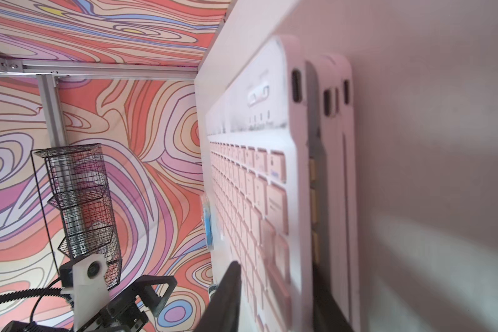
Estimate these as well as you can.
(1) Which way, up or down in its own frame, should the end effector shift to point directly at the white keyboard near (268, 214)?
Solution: Up.
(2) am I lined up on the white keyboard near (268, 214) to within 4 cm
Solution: Yes.
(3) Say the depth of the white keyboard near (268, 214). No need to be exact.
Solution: 10 cm.
